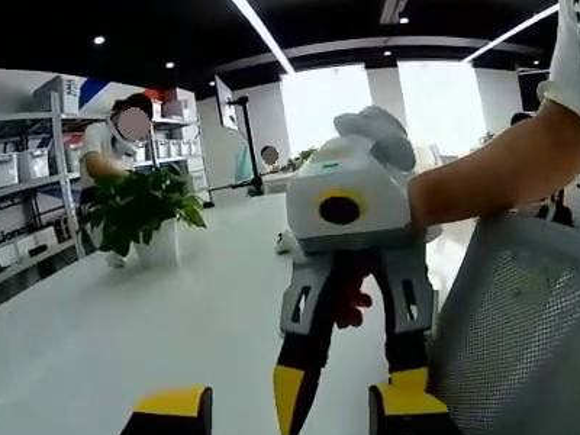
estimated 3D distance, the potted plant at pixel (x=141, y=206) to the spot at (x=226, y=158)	5.13 meters
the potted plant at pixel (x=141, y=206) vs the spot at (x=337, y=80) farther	the spot at (x=337, y=80)
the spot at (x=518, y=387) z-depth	0.17 meters
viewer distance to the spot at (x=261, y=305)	0.51 meters
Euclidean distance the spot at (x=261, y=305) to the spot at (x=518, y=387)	0.42 meters
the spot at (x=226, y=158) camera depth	5.69 meters
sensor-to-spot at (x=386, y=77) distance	5.34 meters
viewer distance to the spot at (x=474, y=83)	5.01 meters
